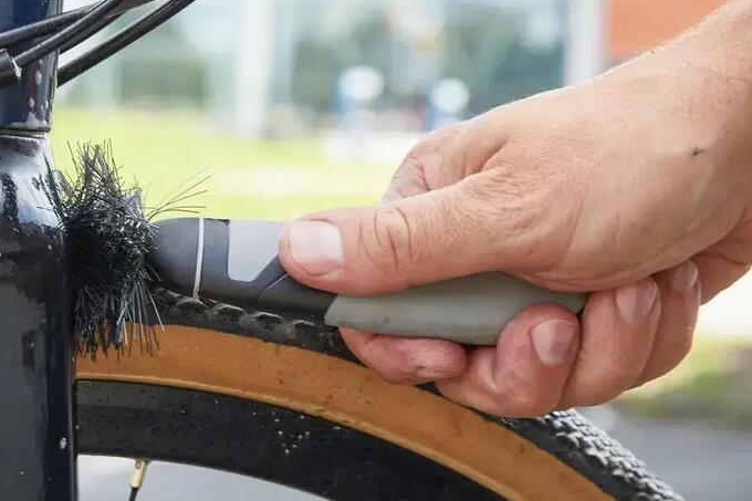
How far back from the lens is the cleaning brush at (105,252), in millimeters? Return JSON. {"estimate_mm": 579}
